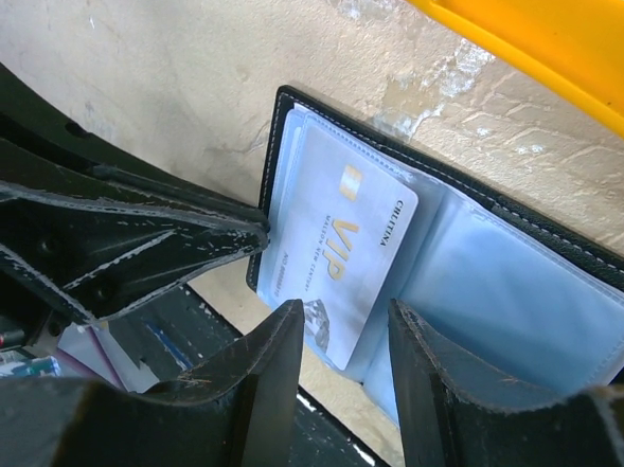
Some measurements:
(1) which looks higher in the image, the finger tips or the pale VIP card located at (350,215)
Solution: The pale VIP card located at (350,215).
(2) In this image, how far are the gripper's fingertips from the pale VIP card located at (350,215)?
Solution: 3.4cm.
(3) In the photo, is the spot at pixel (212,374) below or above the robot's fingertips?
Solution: Below.
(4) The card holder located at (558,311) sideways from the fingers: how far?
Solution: Right: 5.8cm.
